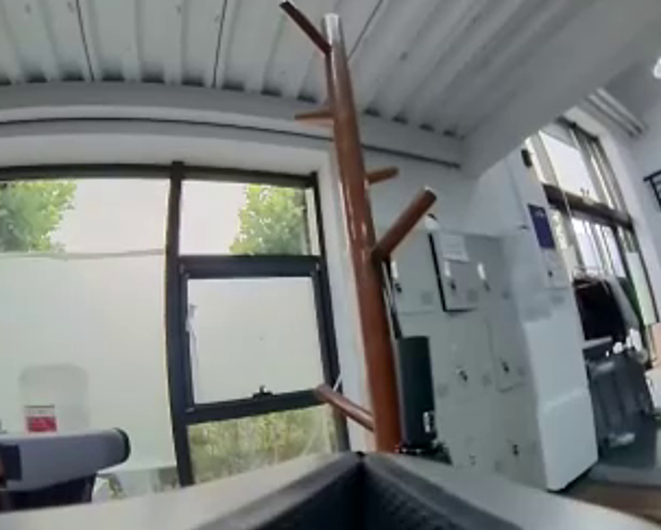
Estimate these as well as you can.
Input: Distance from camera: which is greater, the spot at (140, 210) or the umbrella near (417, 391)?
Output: spot at (140, 210)
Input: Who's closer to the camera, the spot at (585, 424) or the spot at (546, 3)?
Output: spot at (546, 3)
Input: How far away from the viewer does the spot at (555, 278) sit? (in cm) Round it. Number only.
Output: 261
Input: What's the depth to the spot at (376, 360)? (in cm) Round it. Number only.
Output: 30
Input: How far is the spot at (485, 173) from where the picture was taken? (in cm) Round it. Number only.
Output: 269
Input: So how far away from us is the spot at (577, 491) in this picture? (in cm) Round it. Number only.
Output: 138
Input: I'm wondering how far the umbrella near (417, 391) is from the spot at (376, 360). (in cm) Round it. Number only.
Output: 6
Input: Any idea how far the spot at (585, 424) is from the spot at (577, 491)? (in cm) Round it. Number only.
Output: 44
